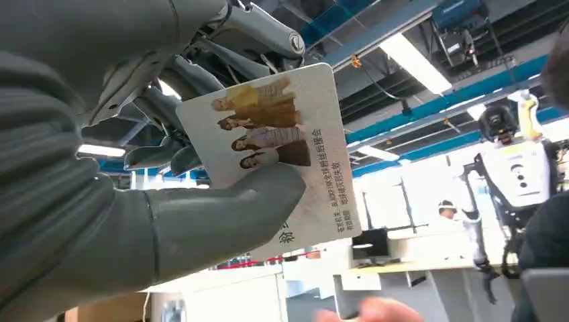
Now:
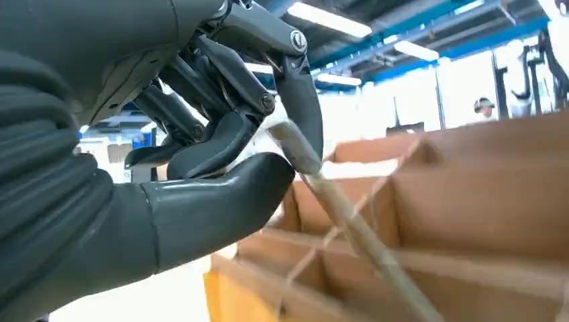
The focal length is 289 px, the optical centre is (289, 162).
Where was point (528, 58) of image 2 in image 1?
[469, 178]
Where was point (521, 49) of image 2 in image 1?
[462, 170]
